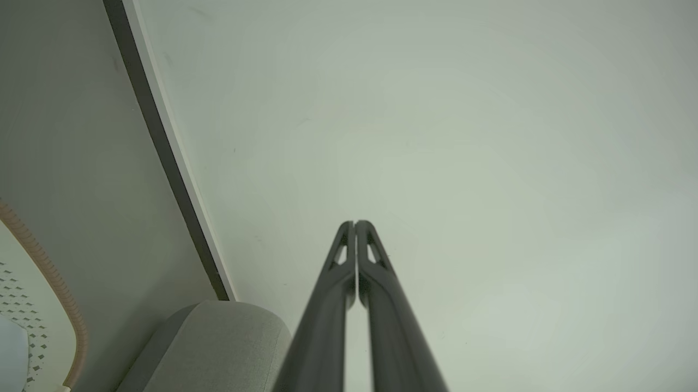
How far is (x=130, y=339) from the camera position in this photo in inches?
22.77

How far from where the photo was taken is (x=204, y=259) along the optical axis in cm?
85.4

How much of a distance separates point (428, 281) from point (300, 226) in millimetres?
453

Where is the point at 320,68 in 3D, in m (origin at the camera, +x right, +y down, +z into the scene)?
(-0.058, -0.284, 0.547)

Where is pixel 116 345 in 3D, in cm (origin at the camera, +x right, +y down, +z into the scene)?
(-49.4, 30.0, 54.2)

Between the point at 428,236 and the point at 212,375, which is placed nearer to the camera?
the point at 212,375

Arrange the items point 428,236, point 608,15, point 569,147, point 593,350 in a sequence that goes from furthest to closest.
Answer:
point 593,350 → point 428,236 → point 569,147 → point 608,15

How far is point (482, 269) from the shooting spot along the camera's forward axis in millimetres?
829

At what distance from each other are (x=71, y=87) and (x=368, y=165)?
1.936 ft

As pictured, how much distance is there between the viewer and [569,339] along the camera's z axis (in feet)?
3.32

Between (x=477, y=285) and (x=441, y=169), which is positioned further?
(x=477, y=285)

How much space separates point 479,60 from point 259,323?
75.1cm

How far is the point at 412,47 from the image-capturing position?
0.52 m

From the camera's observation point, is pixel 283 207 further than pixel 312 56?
Yes

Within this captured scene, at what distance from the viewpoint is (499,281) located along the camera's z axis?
852mm

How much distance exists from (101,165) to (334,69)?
1.653ft

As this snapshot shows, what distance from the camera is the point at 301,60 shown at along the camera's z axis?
0.54 metres

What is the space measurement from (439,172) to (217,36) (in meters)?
0.57

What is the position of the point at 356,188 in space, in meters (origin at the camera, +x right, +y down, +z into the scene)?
(0.021, -0.045, 0.694)

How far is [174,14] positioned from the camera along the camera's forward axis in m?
0.50

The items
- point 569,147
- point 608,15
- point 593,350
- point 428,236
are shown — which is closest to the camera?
point 608,15

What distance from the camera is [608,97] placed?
0.54 m

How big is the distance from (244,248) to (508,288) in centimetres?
86.8
